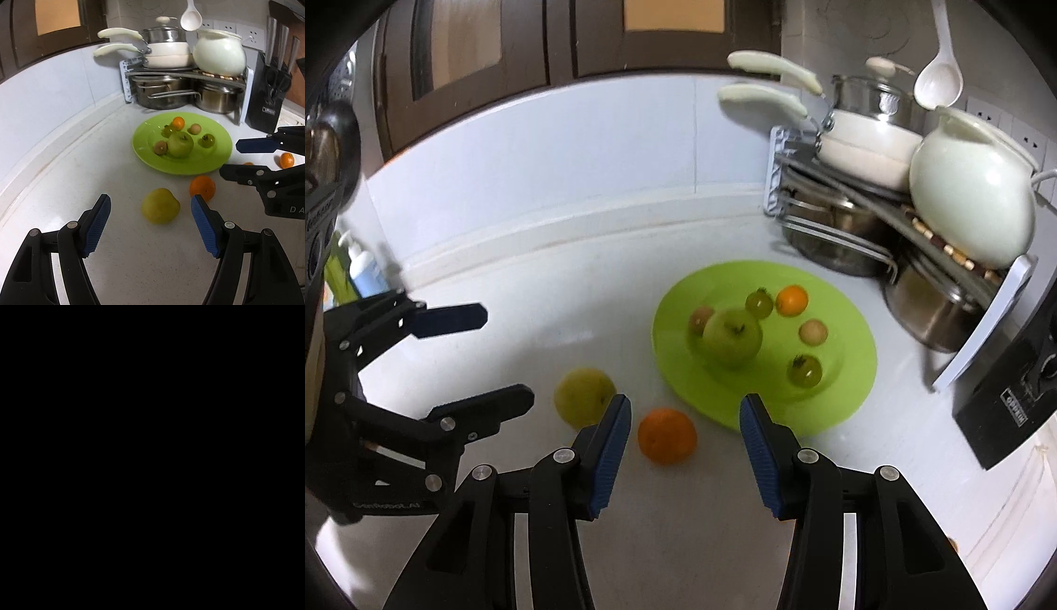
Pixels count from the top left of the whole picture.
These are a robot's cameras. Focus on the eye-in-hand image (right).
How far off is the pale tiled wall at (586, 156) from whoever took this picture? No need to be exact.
36 cm.
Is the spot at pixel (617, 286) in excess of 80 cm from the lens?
No.
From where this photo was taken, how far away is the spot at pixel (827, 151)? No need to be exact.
30 cm.
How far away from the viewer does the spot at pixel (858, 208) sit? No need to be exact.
28 cm.
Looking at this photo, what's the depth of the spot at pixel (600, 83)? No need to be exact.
29 cm.
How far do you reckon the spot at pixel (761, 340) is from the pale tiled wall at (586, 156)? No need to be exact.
36 cm.
